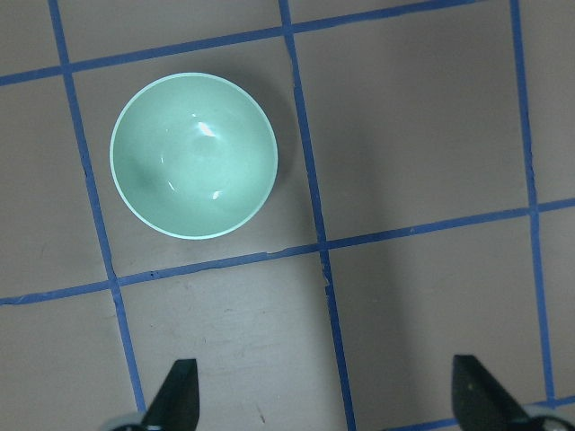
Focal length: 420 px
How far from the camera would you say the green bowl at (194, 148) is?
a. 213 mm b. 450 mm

b

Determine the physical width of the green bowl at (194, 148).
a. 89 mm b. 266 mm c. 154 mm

c

